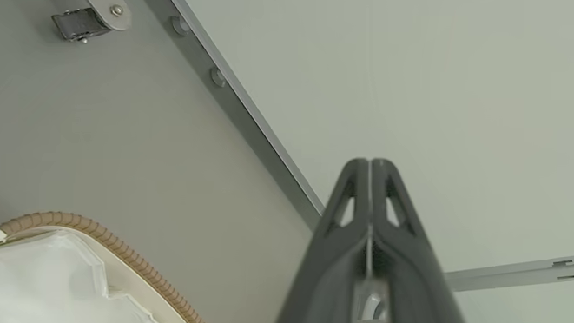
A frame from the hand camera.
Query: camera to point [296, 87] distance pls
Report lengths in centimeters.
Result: I'd estimate 67.4 centimeters.
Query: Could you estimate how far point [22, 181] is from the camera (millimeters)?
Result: Roughly 492 millimeters from the viewpoint.
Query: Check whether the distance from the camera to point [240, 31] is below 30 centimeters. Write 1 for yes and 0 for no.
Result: 0
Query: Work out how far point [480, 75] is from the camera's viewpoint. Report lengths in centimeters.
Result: Estimated at 56.1 centimeters.
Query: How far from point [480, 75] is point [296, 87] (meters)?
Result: Estimated: 0.280 meters.
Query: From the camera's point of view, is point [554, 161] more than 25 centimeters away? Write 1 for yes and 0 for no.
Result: 1
